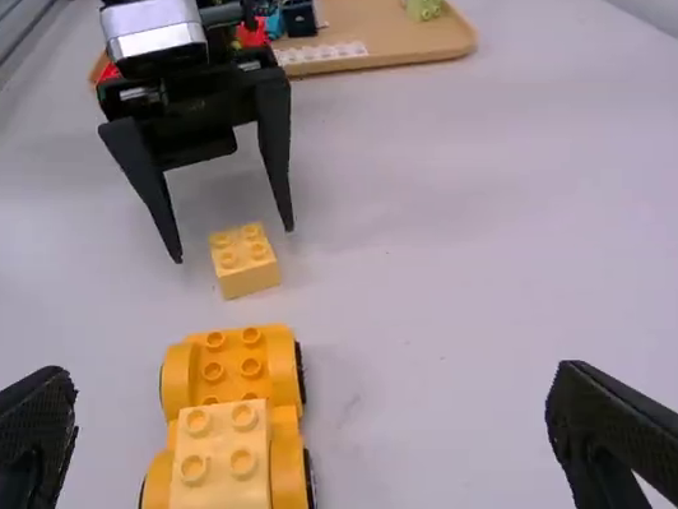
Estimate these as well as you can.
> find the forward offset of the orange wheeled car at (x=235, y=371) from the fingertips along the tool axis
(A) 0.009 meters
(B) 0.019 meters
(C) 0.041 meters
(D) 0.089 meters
(D)
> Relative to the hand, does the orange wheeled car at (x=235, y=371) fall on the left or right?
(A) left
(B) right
(A)
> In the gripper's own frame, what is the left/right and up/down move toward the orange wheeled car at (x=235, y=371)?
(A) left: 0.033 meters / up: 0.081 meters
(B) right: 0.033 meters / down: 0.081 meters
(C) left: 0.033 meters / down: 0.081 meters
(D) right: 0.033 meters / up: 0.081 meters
(C)
